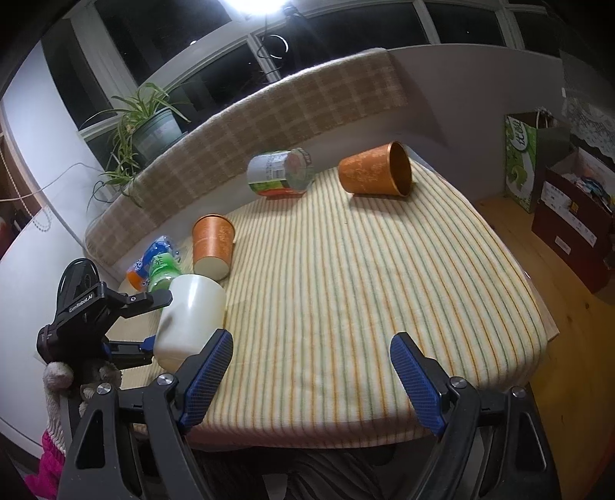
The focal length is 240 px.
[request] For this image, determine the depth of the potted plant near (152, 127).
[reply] approximately 43.1 centimeters
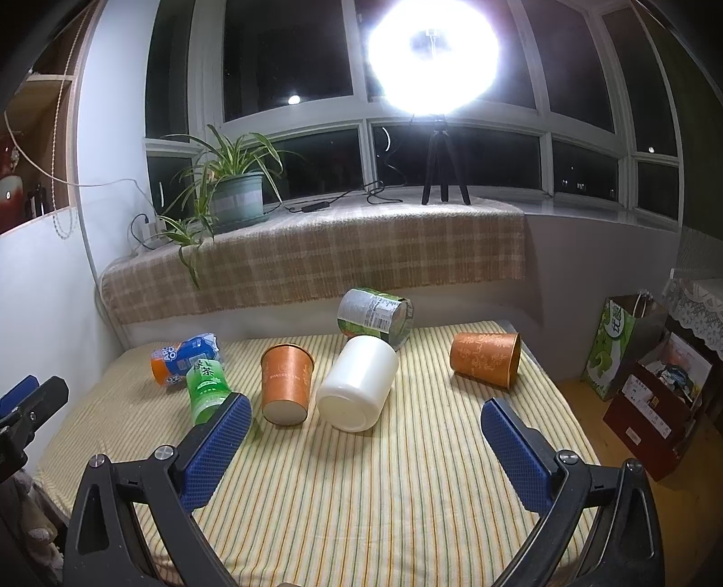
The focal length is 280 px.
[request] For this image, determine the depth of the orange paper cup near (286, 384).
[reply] approximately 29.6 centimeters
